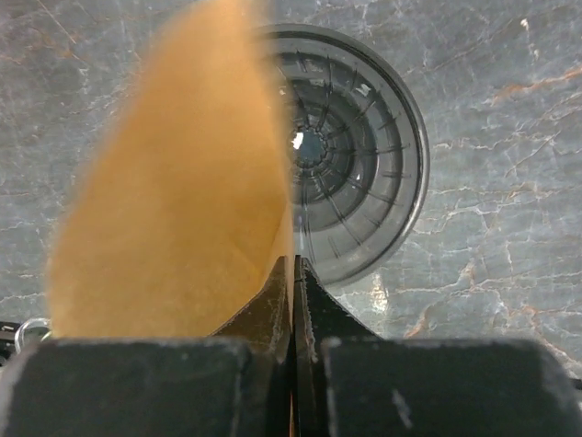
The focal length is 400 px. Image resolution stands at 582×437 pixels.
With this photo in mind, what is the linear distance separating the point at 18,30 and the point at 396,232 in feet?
1.287

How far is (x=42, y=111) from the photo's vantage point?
383 millimetres

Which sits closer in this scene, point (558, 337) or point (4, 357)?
point (558, 337)

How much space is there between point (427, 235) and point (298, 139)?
149 millimetres

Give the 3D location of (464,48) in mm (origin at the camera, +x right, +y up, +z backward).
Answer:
(140, 137, -314)

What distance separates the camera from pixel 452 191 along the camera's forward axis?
351 millimetres

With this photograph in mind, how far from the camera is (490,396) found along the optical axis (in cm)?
3.1

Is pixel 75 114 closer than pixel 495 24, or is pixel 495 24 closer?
pixel 495 24

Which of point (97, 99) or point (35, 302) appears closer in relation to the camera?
point (97, 99)

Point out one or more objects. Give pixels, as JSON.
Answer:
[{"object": "filter", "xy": [177, 190]}, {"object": "clear ribbed dripper", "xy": [352, 154]}]

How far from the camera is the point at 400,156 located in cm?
34.6

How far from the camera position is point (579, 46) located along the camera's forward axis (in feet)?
0.991

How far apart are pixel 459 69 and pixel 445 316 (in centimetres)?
23.0

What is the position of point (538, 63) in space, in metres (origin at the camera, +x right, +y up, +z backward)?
(0.198, 0.124, -0.310)

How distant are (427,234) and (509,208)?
0.245 ft

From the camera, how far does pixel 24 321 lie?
470 mm

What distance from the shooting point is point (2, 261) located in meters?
0.446

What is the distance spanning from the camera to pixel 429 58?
320 millimetres
